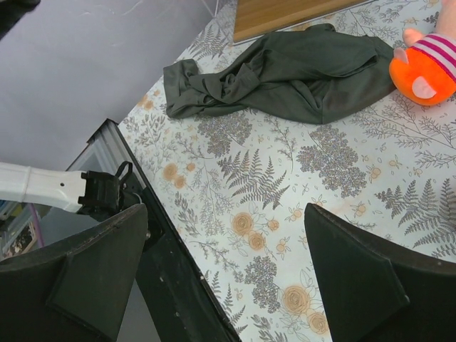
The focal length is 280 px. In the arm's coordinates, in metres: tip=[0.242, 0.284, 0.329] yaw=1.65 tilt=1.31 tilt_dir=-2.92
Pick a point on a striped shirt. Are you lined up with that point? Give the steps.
Striped shirt: pixel (439, 46)
Going straight down, the gripper lands at: (332, 262)
Gap right in the picture ~ 0.180 m
Gap up in the picture ~ 0.247 m
Picture right, in the arm's axes = (cos(yaw), sin(yaw)) = (cos(1.65), sin(1.65)) = (-0.079, 0.997)
Picture up, in the arm's axes = (-sin(yaw), cos(yaw)) = (-0.997, -0.079)
Move = gap right * picture right + gap up * picture up = 0.180 * (-0.079, 0.997) + 0.247 * (-0.997, -0.079) = (-0.260, 0.160) m
Target = tip + move = (0.242, 0.284) + (-0.260, 0.160) = (-0.018, 0.444) m
Length of the move = sqrt((-0.260)**2 + 0.160**2) = 0.305 m
Lined up (within 0.02 m)? 0.305 >= 0.02, so no
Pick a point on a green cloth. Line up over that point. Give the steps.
Green cloth: pixel (317, 75)
Going straight down, the gripper lands at: (332, 262)
Gap right in the picture ~ 0.024 m, after correcting for the viewing angle (in raw pixels, the point is left of the landing spot)
Gap up in the picture ~ 0.307 m
Picture right, in the arm's axes = (cos(yaw), sin(yaw)) = (cos(1.65), sin(1.65)) = (-0.079, 0.997)
Picture up, in the arm's axes = (-sin(yaw), cos(yaw)) = (-0.997, -0.079)
Move = gap right * picture right + gap up * picture up = 0.024 * (-0.079, 0.997) + 0.307 * (-0.997, -0.079) = (-0.308, 0.000) m
Target = tip + move = (0.242, 0.284) + (-0.308, 0.000) = (-0.066, 0.284) m
Length of the move = sqrt((-0.308)**2 + 0.000**2) = 0.308 m
Lined up already (within 0.02 m)? 0.308 >= 0.02, so no
